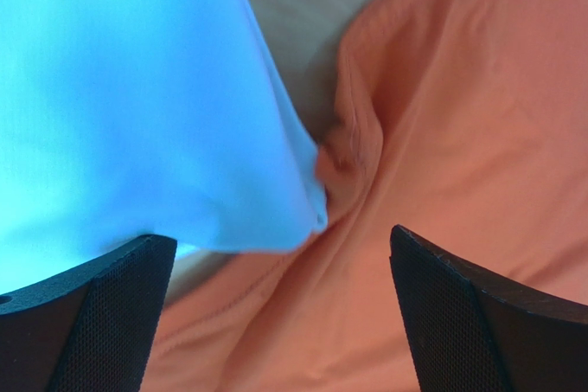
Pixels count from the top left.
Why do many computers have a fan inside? A fan moves air through the computer to keep its parts from overheating.
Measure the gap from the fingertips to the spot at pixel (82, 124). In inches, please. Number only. 3.3
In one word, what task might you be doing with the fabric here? Folding
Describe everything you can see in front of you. A bright blue piece of cloth, blurry and partly washed out, fills the upper left, and a wrinkled orange-red cloth covers much of the right and bottom. A greyish surface shows between them. Two dark gripper fingers with textured pads reach in from the bottom corners.
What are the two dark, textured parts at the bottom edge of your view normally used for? Gripping and holding objects
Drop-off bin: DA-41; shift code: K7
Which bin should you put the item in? Bin DA-41
